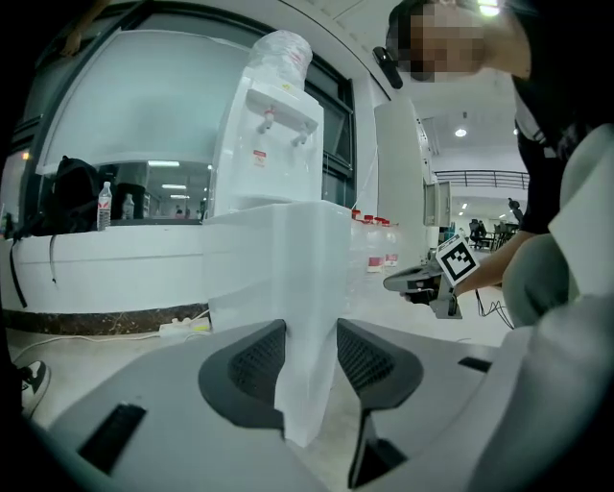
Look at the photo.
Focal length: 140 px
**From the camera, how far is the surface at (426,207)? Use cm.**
113.5 cm

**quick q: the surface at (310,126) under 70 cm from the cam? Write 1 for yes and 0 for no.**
1

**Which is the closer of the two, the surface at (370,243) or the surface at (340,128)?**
The surface at (370,243)

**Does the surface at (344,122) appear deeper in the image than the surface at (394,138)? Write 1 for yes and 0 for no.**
1

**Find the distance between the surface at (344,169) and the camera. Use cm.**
137.1 cm

